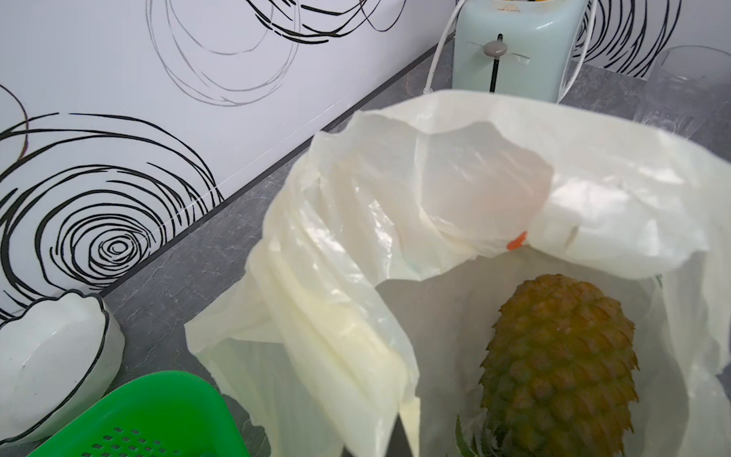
Q: Report the depth value at the point at [118, 66].
(A) 19.4 cm
(B) 36.9 cm
A: B
Q: Is the point at [490, 28] in excess of 30 cm from the lens?
(A) No
(B) Yes
A: B
Q: What distance is there between the point at [139, 124] and the point at [151, 359]?
(A) 14.9 cm
(B) 44.8 cm
(C) 8.6 cm
(D) 25.8 cm
A: D
